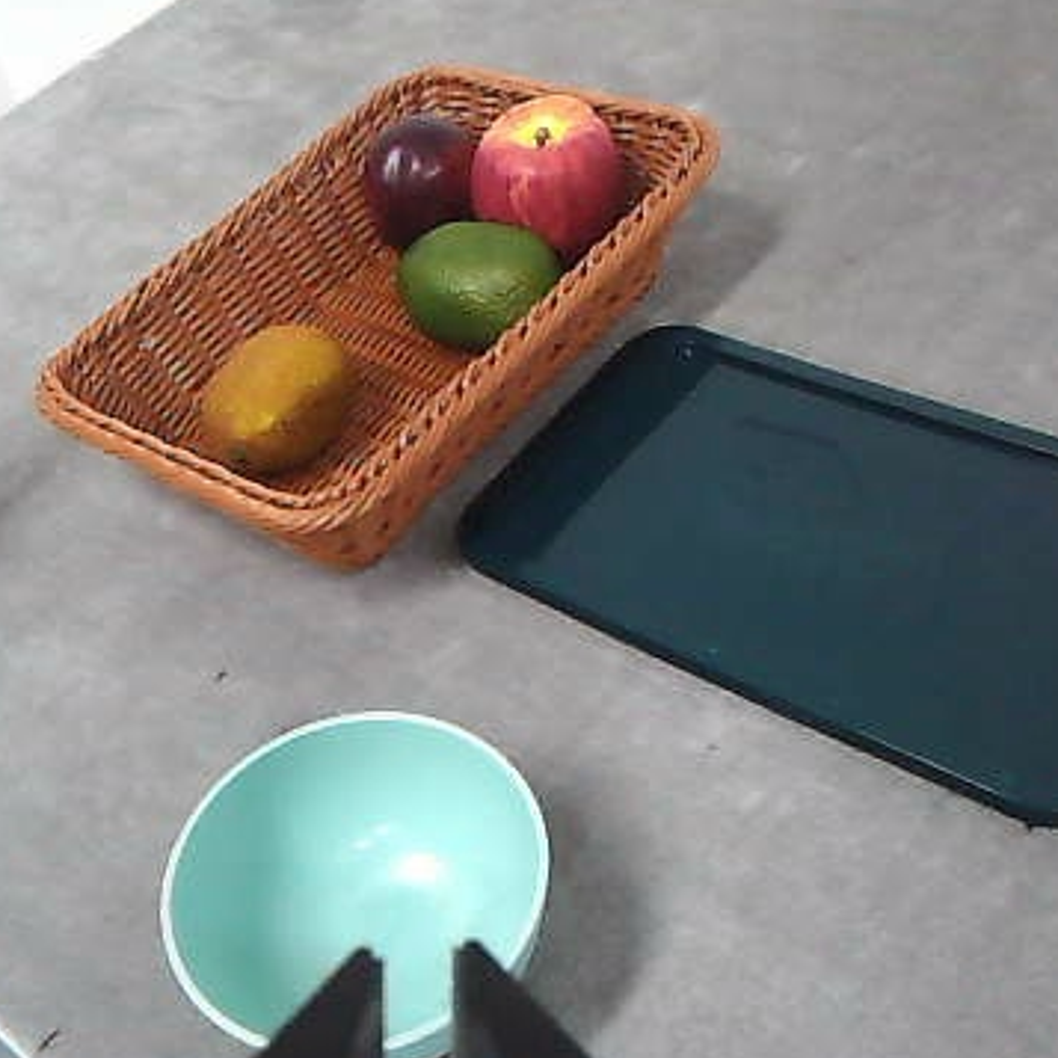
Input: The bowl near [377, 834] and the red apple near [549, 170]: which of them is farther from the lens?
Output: The red apple.
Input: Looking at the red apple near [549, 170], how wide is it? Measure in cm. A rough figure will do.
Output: 7 cm.
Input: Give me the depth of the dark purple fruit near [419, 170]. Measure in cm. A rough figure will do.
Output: 62 cm.
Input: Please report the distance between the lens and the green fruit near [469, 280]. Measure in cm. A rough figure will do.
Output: 57 cm.
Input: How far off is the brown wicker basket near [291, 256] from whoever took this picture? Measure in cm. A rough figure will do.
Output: 65 cm.
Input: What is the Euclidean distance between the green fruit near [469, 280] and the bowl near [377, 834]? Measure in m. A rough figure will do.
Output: 0.26 m.
